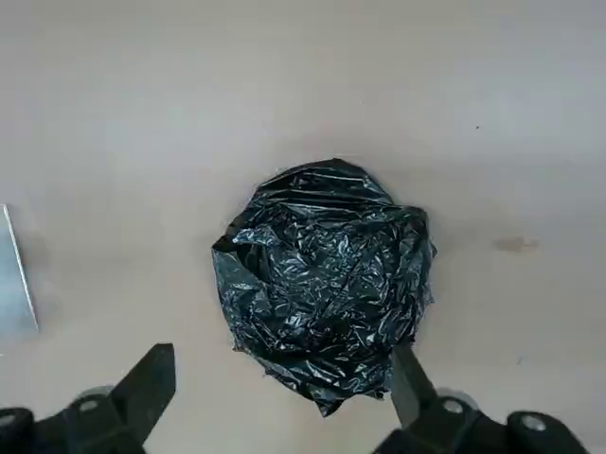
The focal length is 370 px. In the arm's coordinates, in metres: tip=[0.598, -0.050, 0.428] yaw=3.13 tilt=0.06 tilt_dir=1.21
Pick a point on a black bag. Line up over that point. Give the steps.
Black bag: pixel (323, 264)
Where the gripper would land: (309, 217)
Error right in the image ≈ 0.021 m
Error up in the image ≈ -0.077 m
Image right, in the arm's axes = (cos(yaw), sin(yaw)) = (cos(3.13), sin(3.13)) = (-1.000, 0.012)
Image up, in the arm's axes = (-sin(yaw), cos(yaw)) = (-0.012, -1.000)
Move = error right × image right + error up × image up = 0.021 × (-1.000, 0.012) + (-0.077) × (-0.012, -1.000) = (-0.020, 0.077) m
Target = tip + move = (0.598, -0.050) + (-0.020, 0.077) = (0.578, 0.027) m
Distance to move = √((-0.020)² + 0.077²) = 0.080 m
Lined up before moving (within 0.02 m)? 0.080 ≥ 0.02, so no
